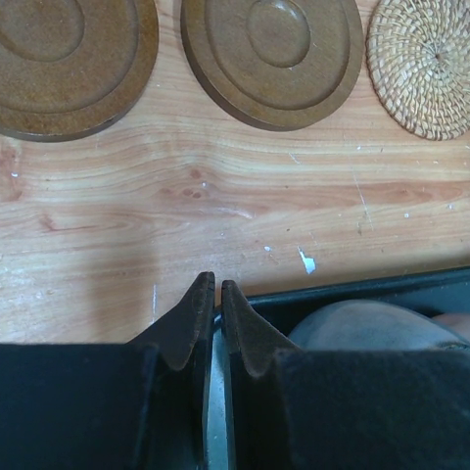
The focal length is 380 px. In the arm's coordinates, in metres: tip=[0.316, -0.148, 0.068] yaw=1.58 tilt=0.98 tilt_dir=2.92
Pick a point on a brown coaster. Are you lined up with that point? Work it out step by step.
Brown coaster: at (34, 69)
Spot straight below the gripper: (184, 279)
Error right in the image ~ -0.075 m
Error up in the image ~ 0.095 m
Image right, in the arm's axes = (cos(yaw), sin(yaw)) = (cos(1.58), sin(1.58)) = (-0.009, 1.000)
Image up, in the arm's axes = (-sin(yaw), cos(yaw)) = (-1.000, -0.009)
Move = error right * image right + error up * image up = -0.075 * (-0.009, 1.000) + 0.095 * (-1.000, -0.009) = (-0.094, -0.076) m
Goal = tip + move = (0.316, -0.148) + (-0.094, -0.076) = (0.222, -0.224) m
Length of the move = sqrt((-0.094)**2 + (-0.076)**2) = 0.121 m
Lined up (within 0.02 m)? 0.121 >= 0.02, so no
